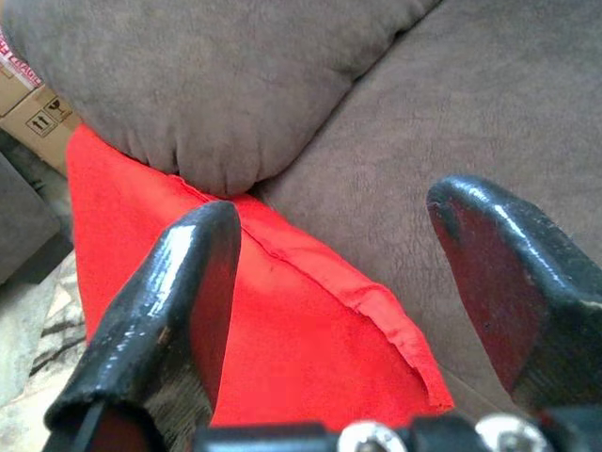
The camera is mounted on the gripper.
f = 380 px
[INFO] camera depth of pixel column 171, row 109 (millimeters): 248
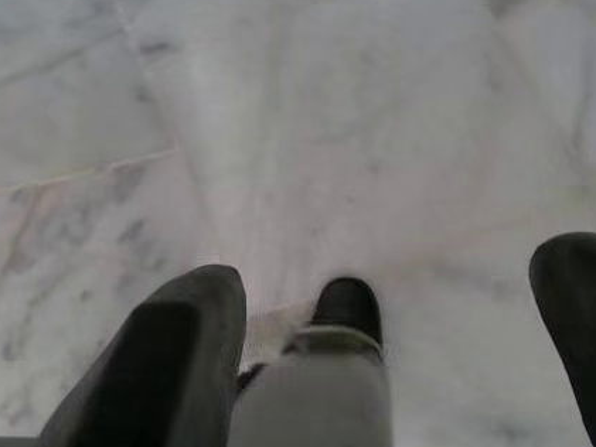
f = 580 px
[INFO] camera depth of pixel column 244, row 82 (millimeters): 663
